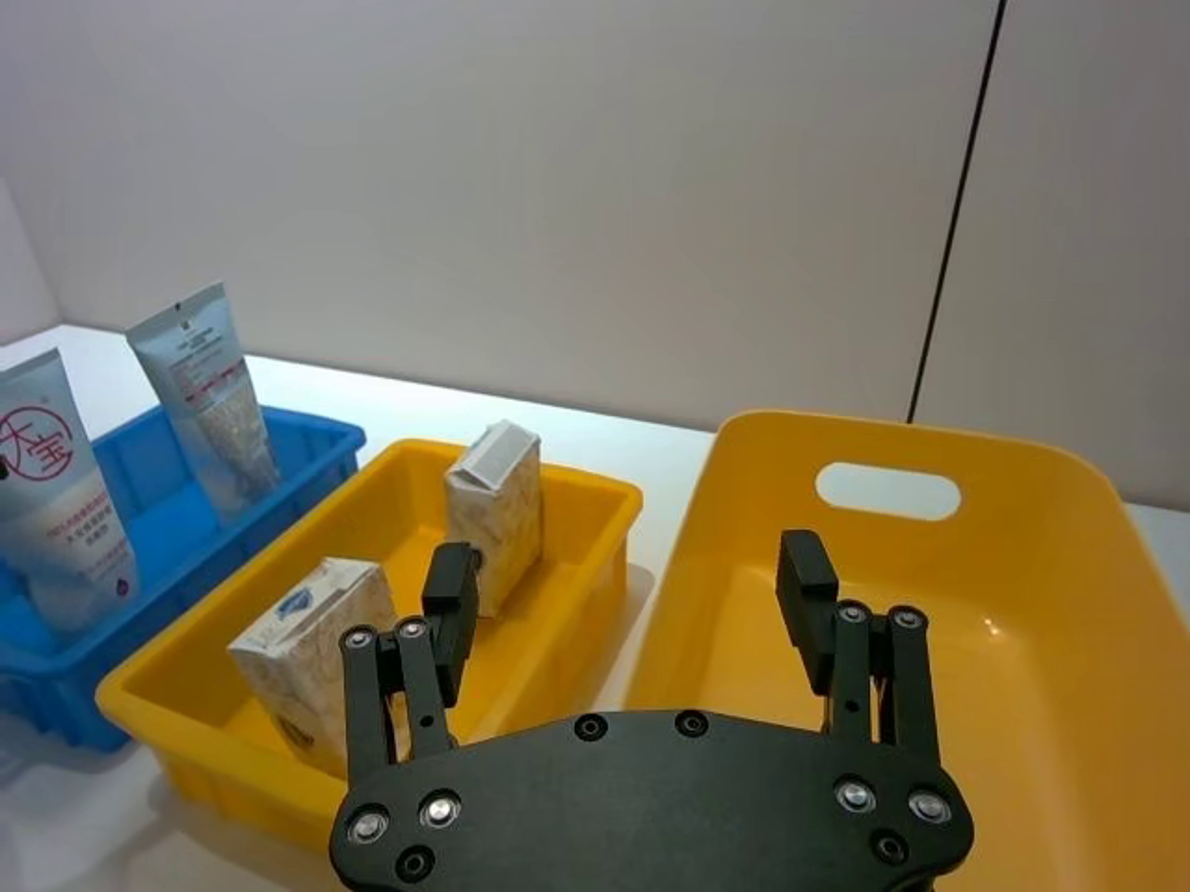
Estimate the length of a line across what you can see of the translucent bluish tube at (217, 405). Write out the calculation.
Physical size ≈ 5.4 cm
Edge pixels: (174, 427), (254, 387)
Size in the image = √((254 − 174)² + (427 − 387)²) = 89 px
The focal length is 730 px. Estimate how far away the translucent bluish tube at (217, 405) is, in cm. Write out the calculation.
Distance from the camera = focal length × physical size / size in the image = 730 × 5.4 / 89 = 44.3 cm
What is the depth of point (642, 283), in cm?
60.2
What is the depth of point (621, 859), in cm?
9.8
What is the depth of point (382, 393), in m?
0.71
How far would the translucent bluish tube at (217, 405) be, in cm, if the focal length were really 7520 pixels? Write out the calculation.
Distance from the camera = focal length × physical size / size in the image = 7520 × 5.4 / 89 = 456.3 cm
